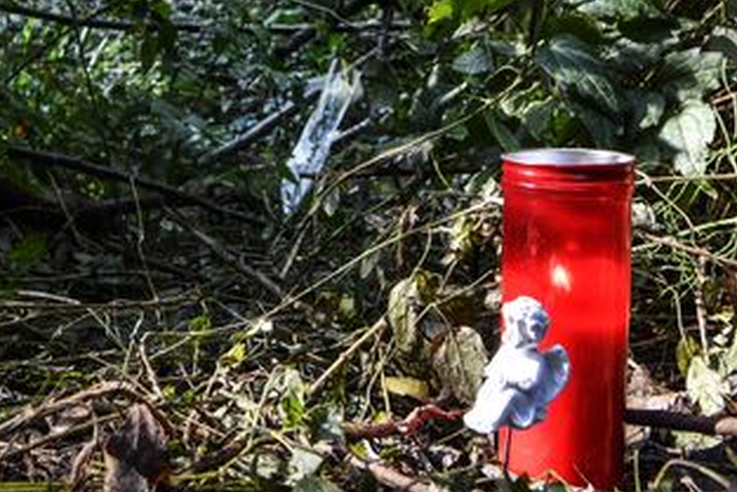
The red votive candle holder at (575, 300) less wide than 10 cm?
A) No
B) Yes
B
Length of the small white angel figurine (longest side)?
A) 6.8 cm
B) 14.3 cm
A
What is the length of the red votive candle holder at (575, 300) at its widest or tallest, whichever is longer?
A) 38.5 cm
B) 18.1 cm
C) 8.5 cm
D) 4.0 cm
B
